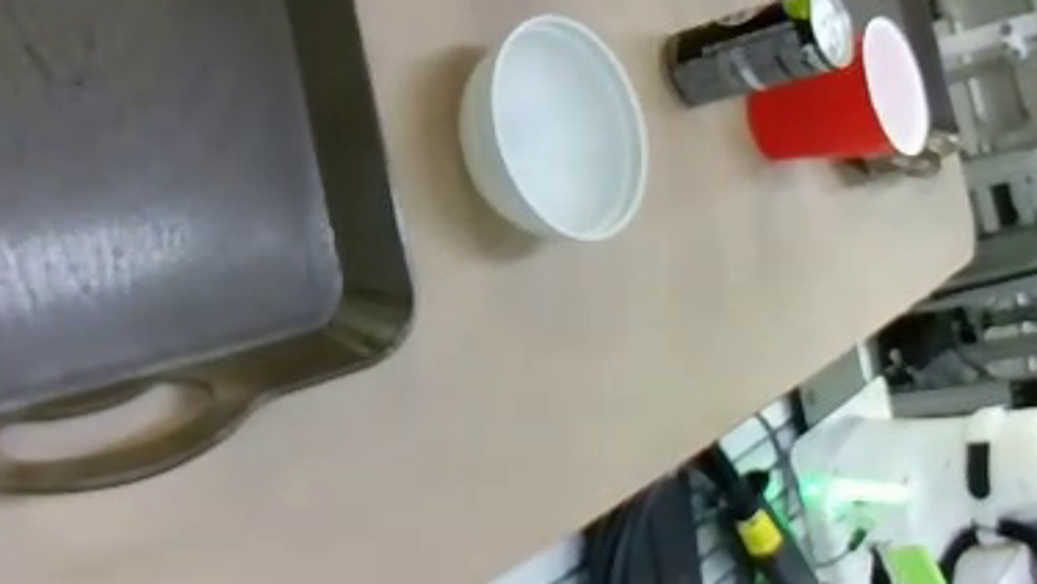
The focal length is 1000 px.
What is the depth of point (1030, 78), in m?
2.697
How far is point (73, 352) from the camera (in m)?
0.335
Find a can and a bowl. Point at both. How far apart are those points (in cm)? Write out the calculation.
Can: at (783, 42), depth: about 55.8 cm
Bowl: at (548, 106), depth: about 53.2 cm
Gap in the image plane: about 14.2 cm
Depth gap = 55.8 - 53.2 = 2.6 cm
Distance = sqrt(gap in the image plane^2 + depth gap^2) = sqrt(14.2^2 + 2.6^2) = 14.4 cm
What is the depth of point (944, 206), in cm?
105.8
